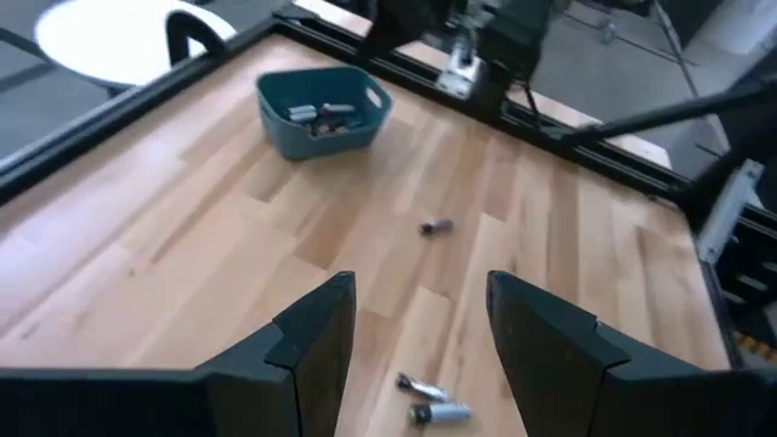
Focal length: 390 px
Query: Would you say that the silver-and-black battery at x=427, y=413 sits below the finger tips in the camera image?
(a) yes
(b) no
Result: a
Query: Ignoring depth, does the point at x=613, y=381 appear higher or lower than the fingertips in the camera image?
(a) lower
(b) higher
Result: a
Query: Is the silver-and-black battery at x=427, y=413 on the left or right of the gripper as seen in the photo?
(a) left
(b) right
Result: b
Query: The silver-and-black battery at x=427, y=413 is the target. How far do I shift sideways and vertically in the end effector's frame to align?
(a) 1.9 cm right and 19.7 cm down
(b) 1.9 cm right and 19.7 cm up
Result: a
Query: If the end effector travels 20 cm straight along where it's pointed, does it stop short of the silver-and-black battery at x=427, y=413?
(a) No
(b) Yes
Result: a
